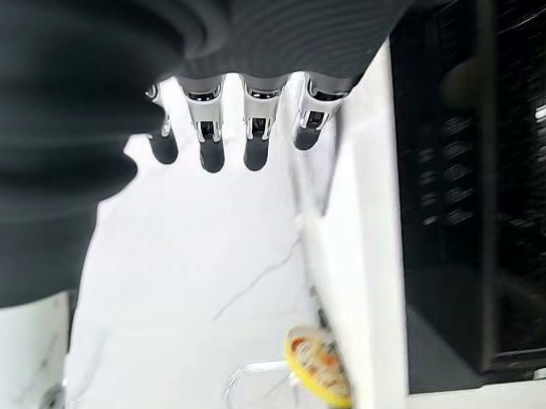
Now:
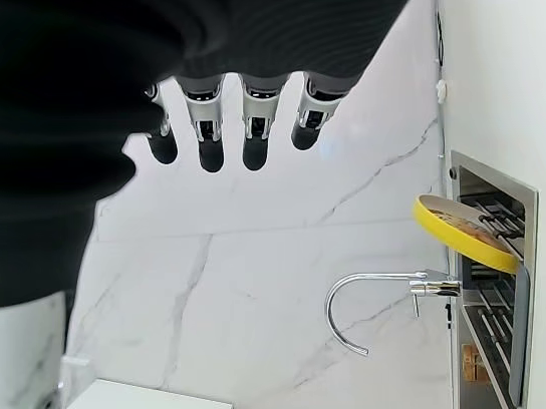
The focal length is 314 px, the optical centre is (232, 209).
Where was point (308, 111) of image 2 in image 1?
on the gripper
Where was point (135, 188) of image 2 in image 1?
hidden
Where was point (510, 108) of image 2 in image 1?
[336, 298]
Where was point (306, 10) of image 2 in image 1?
on the gripper
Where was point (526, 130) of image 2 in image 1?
[344, 330]
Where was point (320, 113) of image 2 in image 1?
on the gripper
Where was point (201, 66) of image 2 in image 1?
on the gripper
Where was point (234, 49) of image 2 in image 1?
on the gripper
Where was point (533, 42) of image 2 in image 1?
[344, 285]
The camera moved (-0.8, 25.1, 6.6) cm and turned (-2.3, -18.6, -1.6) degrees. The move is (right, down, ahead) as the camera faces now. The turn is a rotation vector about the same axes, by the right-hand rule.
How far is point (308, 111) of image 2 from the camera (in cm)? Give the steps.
Match in image 1: it moves with the camera, so can't triangulate
Estimated depth ≈ 14.6 cm
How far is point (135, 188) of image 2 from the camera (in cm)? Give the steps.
Match in image 1: hidden, so can't triangulate
Estimated depth ≈ 115.6 cm
